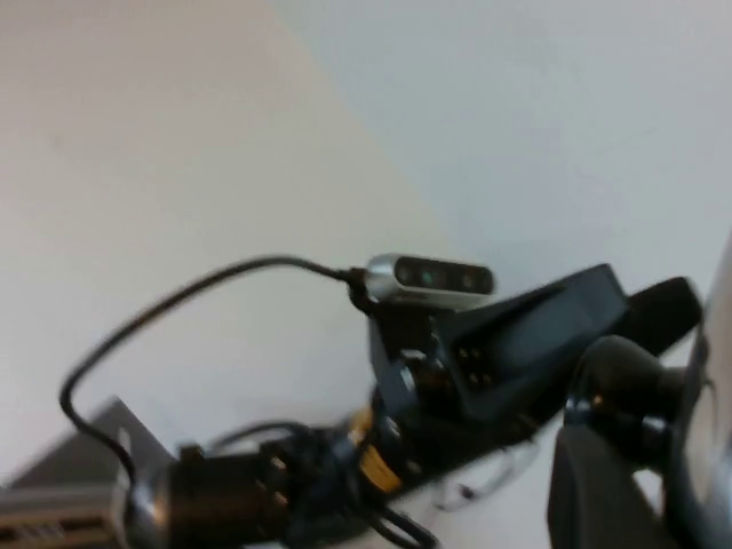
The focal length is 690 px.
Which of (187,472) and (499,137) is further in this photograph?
(499,137)

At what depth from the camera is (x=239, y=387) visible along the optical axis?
35.97 inches

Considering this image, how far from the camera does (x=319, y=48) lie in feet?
3.344

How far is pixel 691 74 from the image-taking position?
64.3 cm

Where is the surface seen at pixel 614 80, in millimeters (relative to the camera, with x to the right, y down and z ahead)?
(254, -212, 708)

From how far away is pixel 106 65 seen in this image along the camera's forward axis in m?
1.017

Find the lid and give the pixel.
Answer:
(716, 435)

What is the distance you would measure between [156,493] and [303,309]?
0.547 m

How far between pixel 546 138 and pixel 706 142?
0.189 metres

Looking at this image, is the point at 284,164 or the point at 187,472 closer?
the point at 187,472

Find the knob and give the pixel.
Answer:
[622,371]

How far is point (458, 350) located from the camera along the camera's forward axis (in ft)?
1.007

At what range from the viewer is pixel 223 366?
912 mm

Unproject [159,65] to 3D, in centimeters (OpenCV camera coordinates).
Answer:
(-29.8, -32.8, 102.3)

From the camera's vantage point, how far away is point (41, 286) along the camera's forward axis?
961mm

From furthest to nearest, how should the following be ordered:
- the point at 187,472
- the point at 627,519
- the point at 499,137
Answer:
the point at 499,137 → the point at 187,472 → the point at 627,519

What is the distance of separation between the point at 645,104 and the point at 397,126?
0.377 metres

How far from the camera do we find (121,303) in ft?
3.191

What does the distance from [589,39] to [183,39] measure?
0.598 meters
